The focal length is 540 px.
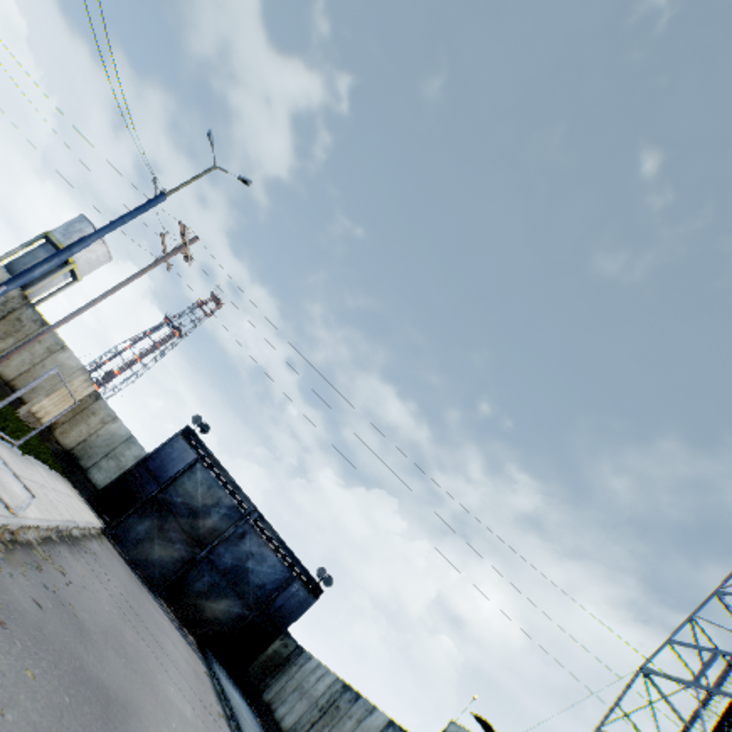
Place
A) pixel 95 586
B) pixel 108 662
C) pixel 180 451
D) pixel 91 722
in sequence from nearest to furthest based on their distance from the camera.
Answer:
pixel 91 722, pixel 108 662, pixel 95 586, pixel 180 451

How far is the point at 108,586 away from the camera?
41.8 ft

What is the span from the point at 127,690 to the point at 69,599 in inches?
76.2

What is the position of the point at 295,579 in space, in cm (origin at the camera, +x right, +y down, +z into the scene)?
(-372, 1099, 2612)

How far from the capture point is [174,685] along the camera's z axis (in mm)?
10819

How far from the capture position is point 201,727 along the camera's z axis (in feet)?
33.1

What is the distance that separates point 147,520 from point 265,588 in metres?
6.75

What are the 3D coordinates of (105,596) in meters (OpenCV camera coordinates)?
(-6.07, 5.36, 11.27)

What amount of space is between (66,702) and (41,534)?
20.0 ft

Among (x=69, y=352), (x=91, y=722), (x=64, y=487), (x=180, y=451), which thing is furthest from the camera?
(x=180, y=451)

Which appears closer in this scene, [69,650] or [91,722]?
[91,722]

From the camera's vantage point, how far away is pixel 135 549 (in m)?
23.8

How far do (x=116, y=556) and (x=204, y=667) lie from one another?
222 inches

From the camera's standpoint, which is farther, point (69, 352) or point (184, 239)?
point (69, 352)

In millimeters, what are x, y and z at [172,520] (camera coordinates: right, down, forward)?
(-9619, 7701, 24797)

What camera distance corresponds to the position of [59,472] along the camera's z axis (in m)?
21.5

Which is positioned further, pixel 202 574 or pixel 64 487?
pixel 202 574

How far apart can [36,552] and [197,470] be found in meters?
17.9

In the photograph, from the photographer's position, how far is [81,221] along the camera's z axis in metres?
41.4

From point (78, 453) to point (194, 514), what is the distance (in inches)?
247

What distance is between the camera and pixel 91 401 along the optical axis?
81.7 ft

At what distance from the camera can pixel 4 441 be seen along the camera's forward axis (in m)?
13.4

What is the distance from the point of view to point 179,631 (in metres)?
20.2
